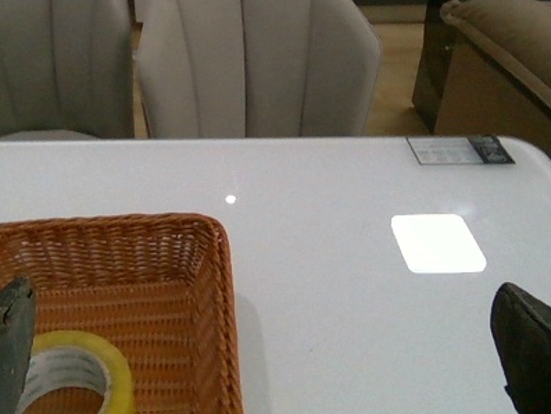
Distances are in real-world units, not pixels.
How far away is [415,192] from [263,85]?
1.444 ft

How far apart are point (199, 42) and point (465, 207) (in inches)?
22.12

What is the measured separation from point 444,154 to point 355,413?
1.529 ft

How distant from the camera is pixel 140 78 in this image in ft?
3.10

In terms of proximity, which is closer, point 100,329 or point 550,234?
point 100,329

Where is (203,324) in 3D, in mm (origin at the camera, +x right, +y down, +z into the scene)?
(-64, 102, 485)

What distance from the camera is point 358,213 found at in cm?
70.5

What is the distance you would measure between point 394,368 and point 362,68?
0.66m

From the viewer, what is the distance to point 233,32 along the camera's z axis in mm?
1022

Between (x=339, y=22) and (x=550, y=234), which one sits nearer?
(x=550, y=234)

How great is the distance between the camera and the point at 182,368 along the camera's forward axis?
468 millimetres

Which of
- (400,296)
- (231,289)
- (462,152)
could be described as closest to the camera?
(231,289)

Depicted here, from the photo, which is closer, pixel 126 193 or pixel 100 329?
pixel 100 329

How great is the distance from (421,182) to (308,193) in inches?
6.31

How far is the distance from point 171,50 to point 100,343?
66.1 cm

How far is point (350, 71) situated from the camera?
3.414ft

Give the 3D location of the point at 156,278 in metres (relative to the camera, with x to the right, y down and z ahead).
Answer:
(-0.118, 0.070, 0.541)

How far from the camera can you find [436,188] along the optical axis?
0.76 m

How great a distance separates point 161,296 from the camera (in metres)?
0.53

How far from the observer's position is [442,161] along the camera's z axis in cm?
81.2

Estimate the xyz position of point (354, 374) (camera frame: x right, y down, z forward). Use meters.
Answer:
(0.068, 0.146, 0.503)

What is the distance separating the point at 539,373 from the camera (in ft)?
0.30

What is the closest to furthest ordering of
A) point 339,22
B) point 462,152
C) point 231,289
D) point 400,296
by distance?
point 231,289, point 400,296, point 462,152, point 339,22
